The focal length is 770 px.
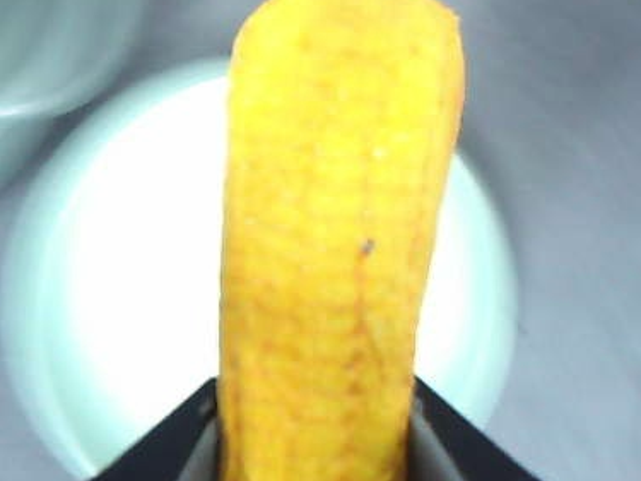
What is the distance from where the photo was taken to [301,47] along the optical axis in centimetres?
10.3

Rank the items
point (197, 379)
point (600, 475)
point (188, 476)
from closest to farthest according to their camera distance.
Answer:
point (188, 476) → point (197, 379) → point (600, 475)

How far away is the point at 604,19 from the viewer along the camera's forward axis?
35.0 centimetres

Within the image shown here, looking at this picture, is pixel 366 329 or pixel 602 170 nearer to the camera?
pixel 366 329

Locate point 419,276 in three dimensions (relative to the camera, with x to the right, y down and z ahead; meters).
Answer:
(0.014, 0.005, 0.107)

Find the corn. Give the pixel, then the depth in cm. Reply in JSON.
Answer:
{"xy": [325, 338], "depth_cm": 10.2}

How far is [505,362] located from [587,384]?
0.133 feet

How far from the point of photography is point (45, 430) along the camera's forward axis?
0.337m

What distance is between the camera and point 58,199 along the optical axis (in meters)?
0.304

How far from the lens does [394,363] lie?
0.344ft

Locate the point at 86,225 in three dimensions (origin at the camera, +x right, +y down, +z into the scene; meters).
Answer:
(-0.096, -0.006, 0.315)

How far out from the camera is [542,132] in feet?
1.149

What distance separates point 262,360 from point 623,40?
30.5 centimetres

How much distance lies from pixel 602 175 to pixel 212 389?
279 millimetres

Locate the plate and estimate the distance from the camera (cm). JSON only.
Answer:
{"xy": [105, 302], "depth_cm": 32.9}

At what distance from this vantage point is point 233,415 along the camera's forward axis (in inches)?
4.24

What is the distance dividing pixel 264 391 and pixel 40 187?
25.6 centimetres

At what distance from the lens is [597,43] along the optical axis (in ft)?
1.149

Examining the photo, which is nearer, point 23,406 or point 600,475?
point 23,406
